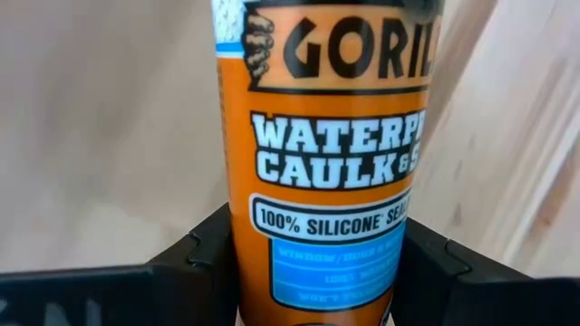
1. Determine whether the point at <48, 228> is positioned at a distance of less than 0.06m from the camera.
no
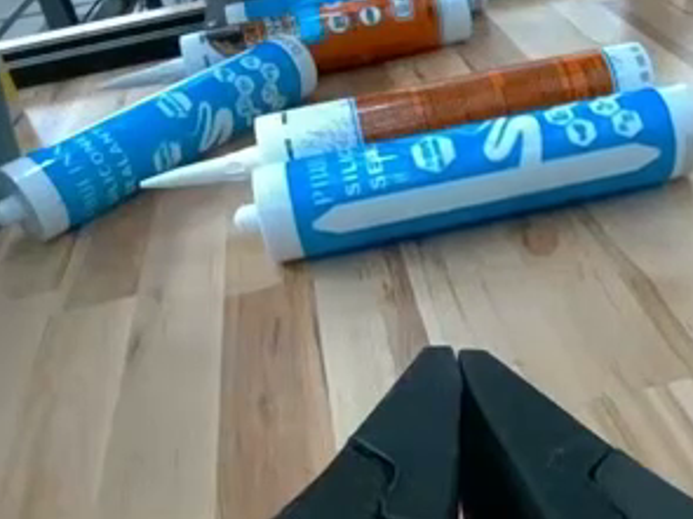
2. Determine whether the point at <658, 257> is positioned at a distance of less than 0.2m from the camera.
no
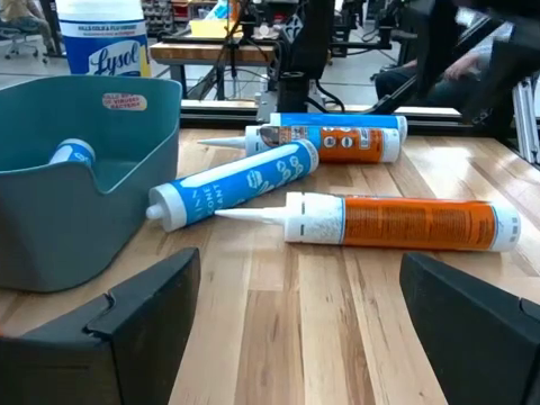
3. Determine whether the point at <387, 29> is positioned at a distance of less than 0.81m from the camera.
no
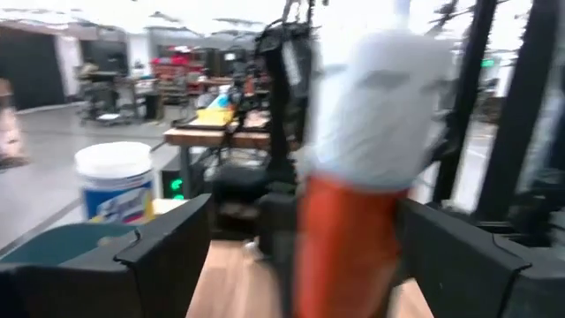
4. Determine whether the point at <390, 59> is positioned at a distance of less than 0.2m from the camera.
yes
